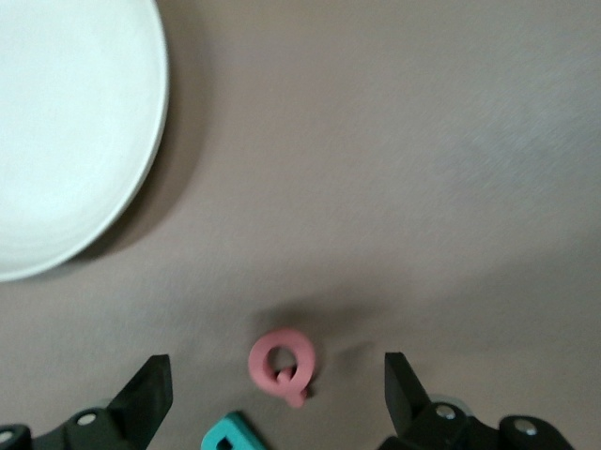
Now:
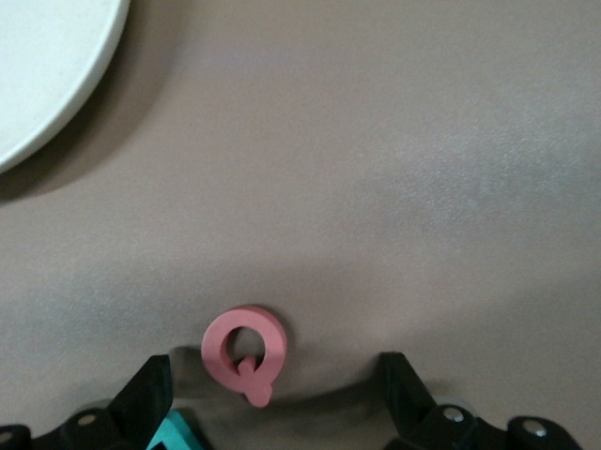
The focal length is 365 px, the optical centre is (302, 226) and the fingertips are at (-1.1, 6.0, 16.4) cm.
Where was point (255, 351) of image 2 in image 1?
[291, 363]
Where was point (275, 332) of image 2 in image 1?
[306, 347]
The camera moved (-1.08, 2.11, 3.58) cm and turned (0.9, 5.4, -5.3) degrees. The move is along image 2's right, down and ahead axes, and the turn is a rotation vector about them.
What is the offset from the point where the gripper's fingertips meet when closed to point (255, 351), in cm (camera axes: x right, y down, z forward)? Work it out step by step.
Match in image 1: (291, 363)
Lens distortion: small
With the camera's turn undone = (291, 363) rotated by (-0.9, -5.4, 5.3) degrees = (243, 368)
Disparity in y = 368 − 351 = 17 px
Pixels from centre = 368 − 226 = 142 px
Depth = (focal length × move down − pixels from centre × move ahead) ÷ disparity = (365 × 2.11 − 142 × 3.58) ÷ 17 = (770.15 − 508.36) ÷ 17 = 261.79 ÷ 17 = 15.4 cm
Right of the camera = (x − centre x) × depth ÷ focal length = (255 − 302) × 15.4 ÷ 365 = -2.0 cm
Down from the camera = (y − centre y) × depth ÷ focal length = (351 − 226) × 15.4 ÷ 365 = 5.3 cm
Offset = (right, down, depth) − fingertips = (-2.0, 5.3, 15.4) − (-1.1, 6.0, 16.4) = (-0.9, -0.7, -1.0) cm
Would the fingertips close on that exact spot? yes
